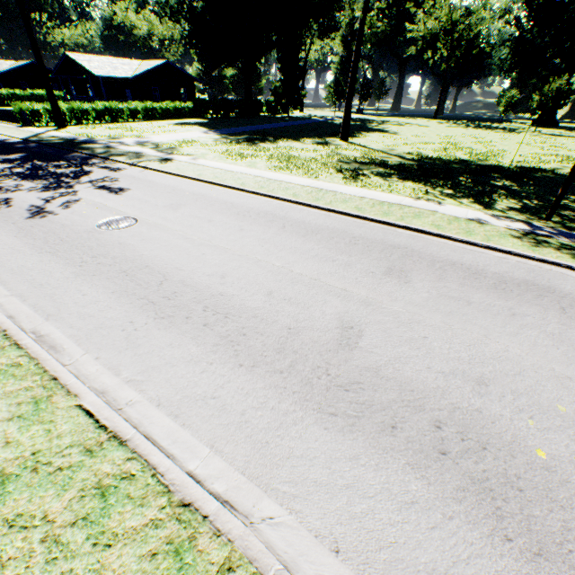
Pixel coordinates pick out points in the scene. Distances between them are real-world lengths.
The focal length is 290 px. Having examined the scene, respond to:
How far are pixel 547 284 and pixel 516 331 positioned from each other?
2502 millimetres

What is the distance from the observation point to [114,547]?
2561 mm

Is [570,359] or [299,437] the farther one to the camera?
[570,359]

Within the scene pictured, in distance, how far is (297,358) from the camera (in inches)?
181

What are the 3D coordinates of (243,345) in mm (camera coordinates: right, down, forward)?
(-741, 965, 4789)

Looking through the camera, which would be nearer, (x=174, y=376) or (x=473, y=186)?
(x=174, y=376)

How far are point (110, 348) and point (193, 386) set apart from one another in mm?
1678

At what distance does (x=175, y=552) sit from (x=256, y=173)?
14.3 metres

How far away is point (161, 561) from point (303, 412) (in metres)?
1.99

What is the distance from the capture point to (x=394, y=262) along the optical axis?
7.34m

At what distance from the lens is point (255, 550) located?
2576 mm

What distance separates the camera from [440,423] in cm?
373

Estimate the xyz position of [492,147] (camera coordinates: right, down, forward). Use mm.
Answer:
(18499, -12589, 25906)

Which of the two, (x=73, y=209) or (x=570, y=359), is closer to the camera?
(x=570, y=359)

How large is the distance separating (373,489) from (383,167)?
17.5 metres

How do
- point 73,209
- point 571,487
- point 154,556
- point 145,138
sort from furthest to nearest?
point 145,138 > point 73,209 > point 571,487 > point 154,556

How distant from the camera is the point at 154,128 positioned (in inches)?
1186

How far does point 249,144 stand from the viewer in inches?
906

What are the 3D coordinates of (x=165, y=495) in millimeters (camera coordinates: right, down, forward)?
(-1228, 2098, 2900)

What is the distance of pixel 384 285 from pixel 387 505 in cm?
432

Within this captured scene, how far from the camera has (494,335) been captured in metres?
5.16

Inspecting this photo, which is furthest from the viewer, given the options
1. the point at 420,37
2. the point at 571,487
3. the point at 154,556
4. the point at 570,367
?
the point at 420,37

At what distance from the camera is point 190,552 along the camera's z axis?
255cm
